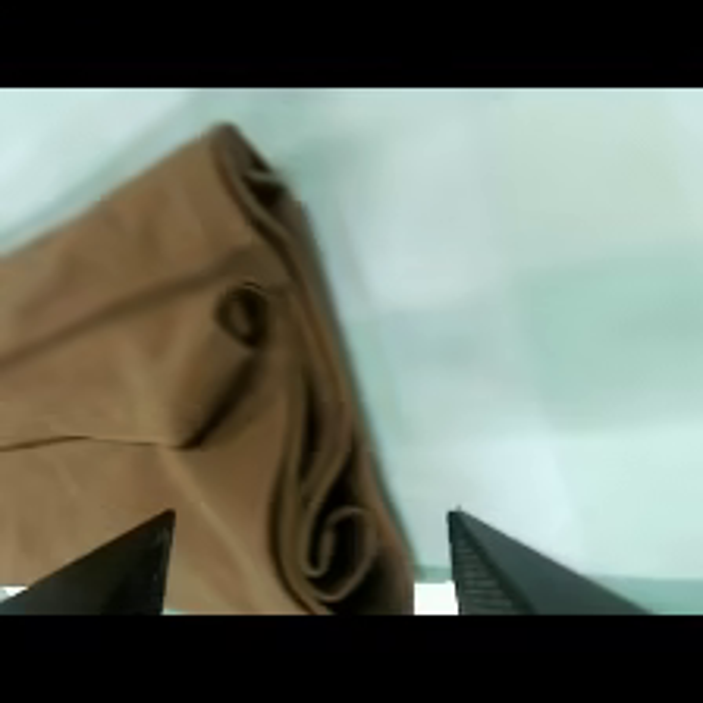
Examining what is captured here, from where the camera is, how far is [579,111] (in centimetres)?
15.7

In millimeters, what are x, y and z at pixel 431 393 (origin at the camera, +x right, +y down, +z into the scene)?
(36, 1, 204)

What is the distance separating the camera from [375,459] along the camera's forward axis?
0.23 meters

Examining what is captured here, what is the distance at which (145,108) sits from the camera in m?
0.24

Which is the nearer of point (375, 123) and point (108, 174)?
point (375, 123)

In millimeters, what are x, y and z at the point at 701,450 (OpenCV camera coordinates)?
(94, 14, 171)

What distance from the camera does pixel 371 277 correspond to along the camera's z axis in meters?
0.20

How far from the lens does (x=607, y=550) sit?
0.622ft

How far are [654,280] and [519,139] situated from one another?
44mm

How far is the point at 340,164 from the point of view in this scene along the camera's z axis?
0.639ft

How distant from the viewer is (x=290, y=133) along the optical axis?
0.673 ft

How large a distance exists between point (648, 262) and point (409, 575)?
0.419 feet

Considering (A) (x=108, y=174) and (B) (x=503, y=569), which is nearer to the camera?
(B) (x=503, y=569)

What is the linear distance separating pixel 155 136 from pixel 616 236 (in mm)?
151

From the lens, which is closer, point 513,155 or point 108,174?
point 513,155

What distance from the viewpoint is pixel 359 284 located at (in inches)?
8.11

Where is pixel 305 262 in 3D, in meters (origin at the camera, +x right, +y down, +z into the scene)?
(0.000, -0.039, 0.216)

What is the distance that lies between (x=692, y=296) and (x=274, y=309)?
0.11m

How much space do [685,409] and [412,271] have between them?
74 millimetres

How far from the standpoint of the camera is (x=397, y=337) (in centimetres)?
20.4
